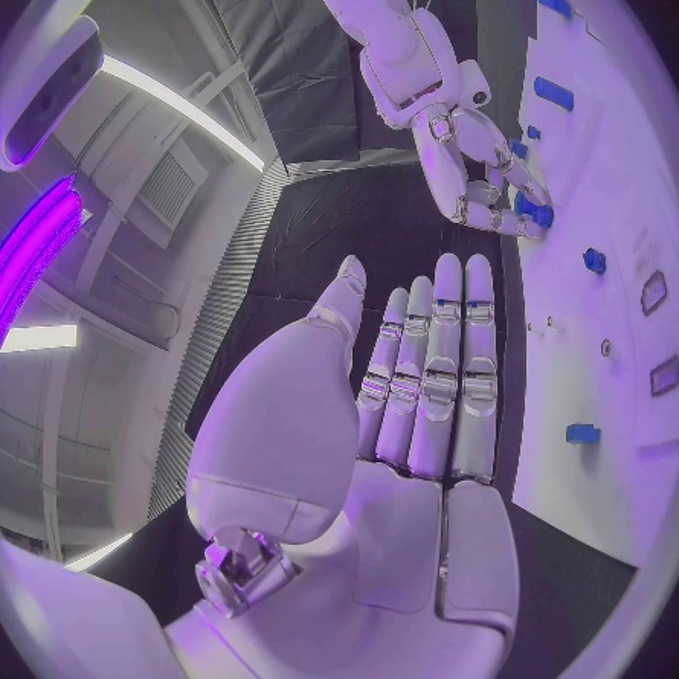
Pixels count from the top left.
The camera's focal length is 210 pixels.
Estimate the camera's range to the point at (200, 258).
5.0 feet

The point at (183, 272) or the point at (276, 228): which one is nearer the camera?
the point at (276, 228)

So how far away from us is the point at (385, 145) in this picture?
3.6 feet

